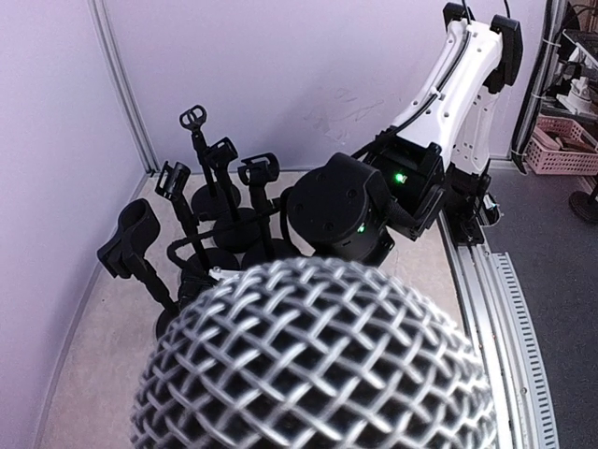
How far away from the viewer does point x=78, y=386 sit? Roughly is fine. approximately 43 centimetres
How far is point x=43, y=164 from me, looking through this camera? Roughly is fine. approximately 47 centimetres
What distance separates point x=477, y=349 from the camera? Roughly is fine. approximately 45 centimetres
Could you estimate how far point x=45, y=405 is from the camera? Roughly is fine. approximately 40 centimetres
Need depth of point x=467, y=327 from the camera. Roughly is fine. approximately 48 centimetres
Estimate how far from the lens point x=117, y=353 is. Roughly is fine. approximately 48 centimetres
